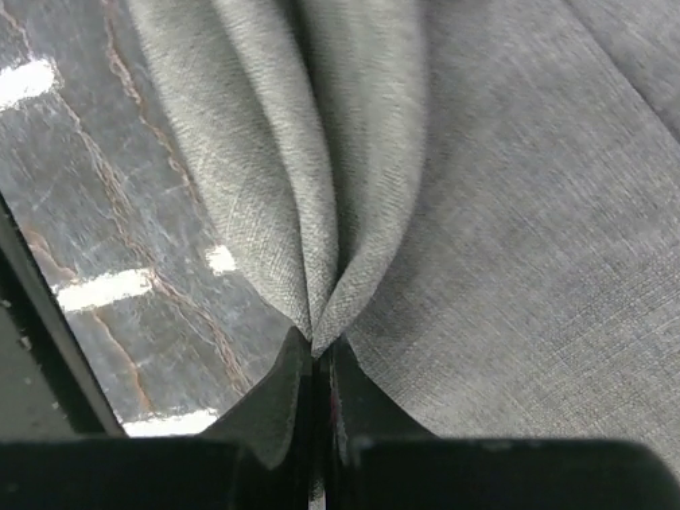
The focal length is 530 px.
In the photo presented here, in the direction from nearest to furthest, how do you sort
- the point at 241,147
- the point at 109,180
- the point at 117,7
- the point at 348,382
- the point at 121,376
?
the point at 348,382 < the point at 241,147 < the point at 117,7 < the point at 109,180 < the point at 121,376

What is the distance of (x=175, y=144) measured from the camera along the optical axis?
161 mm

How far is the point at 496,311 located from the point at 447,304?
15 millimetres

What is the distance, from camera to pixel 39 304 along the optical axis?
199 millimetres

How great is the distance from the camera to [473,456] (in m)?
0.033

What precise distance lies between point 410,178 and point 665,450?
12.5 centimetres

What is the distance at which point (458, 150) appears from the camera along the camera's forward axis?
147 mm

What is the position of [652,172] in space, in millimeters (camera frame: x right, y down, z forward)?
(82, -21, 139)

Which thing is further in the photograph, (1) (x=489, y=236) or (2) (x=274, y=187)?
(1) (x=489, y=236)

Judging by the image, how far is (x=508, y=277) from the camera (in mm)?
157

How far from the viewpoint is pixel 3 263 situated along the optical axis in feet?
0.638

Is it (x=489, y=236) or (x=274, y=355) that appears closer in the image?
(x=489, y=236)

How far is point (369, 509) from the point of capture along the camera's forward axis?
0.034m

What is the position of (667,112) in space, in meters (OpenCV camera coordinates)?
(0.082, -0.036, 0.134)

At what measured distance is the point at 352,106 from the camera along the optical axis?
12.4cm

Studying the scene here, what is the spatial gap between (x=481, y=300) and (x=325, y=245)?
0.063 m

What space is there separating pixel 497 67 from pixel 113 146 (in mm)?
117

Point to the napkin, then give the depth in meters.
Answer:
[544, 213], 0.148 meters
